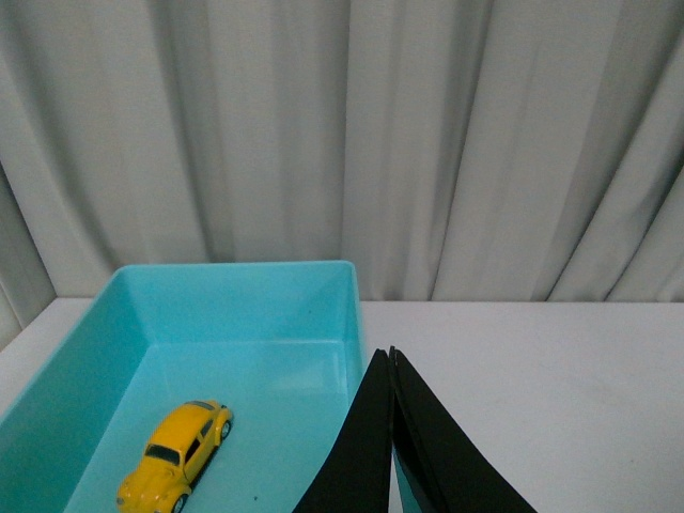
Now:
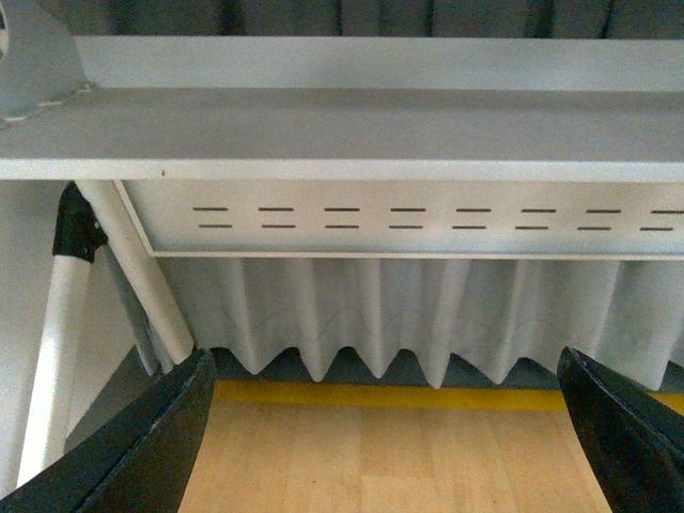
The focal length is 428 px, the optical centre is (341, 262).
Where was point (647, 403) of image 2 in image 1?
on the gripper
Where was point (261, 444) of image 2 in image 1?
hidden
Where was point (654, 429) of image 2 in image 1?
on the gripper
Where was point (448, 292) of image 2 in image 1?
hidden
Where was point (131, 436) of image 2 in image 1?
on the gripper
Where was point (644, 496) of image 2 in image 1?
on the gripper
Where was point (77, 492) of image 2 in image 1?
on the gripper
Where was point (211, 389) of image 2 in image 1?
on the gripper
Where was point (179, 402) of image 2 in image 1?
on the gripper
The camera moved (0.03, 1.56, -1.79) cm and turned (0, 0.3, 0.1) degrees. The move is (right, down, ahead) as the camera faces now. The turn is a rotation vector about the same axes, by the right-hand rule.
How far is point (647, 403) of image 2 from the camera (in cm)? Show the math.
In image 1: it moves with the camera, so can't triangulate
Estimated depth ≈ 7.7 cm
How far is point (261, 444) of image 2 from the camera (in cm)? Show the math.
In image 1: hidden, so can't triangulate
Estimated depth ≈ 71.4 cm
